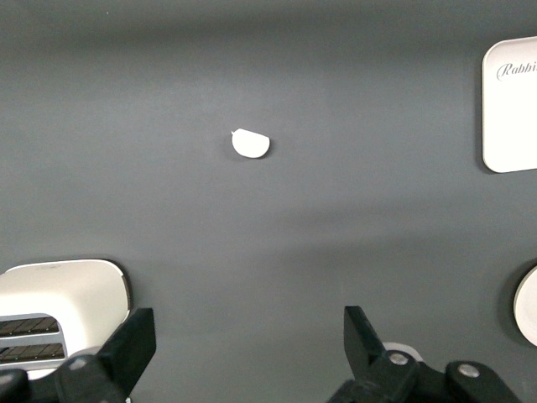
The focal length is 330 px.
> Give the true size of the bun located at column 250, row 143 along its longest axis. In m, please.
0.064 meters.
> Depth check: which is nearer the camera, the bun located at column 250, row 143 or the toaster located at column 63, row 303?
The toaster.
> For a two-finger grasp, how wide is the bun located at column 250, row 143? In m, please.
0.042 meters.
